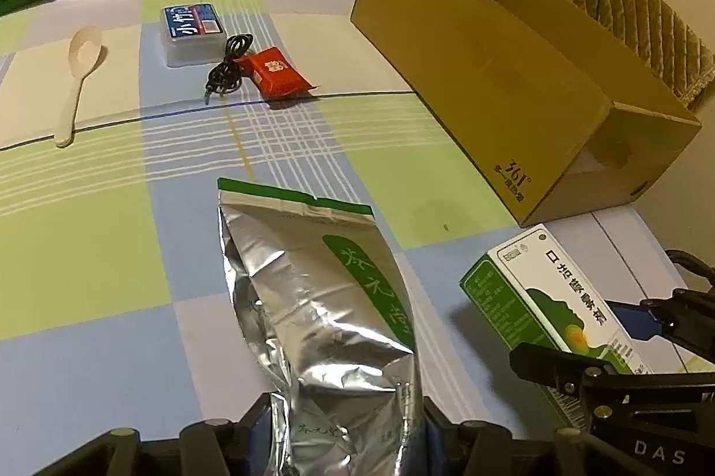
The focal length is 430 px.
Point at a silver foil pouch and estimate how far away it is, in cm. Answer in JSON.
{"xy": [317, 291], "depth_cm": 13.8}
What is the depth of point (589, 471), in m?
0.08
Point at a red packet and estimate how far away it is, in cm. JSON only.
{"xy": [268, 68], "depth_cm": 31.9}
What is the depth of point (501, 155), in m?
0.32
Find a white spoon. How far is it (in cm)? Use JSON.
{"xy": [85, 50], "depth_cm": 30.1}
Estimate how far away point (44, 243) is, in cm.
21.9
